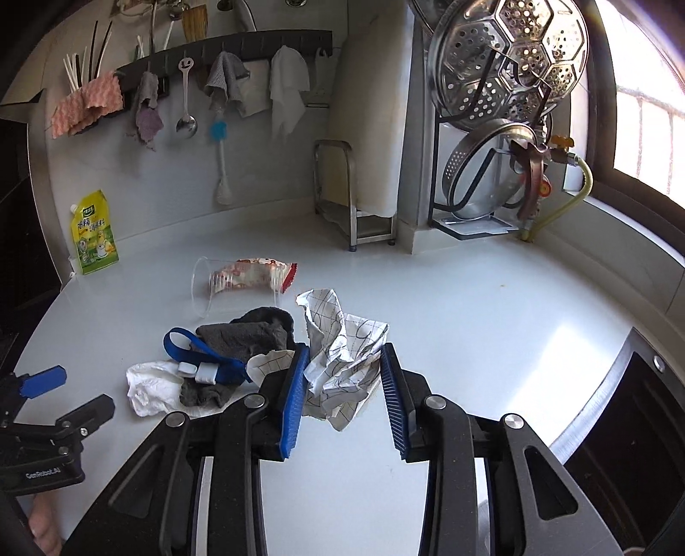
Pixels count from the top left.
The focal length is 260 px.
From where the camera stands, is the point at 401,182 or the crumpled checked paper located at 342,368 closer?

That would be the crumpled checked paper located at 342,368.

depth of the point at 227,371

Somewhere near 19 cm.

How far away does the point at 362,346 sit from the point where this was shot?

12 cm or so.

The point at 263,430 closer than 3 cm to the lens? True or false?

False.

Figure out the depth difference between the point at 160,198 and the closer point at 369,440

27 cm more distance.

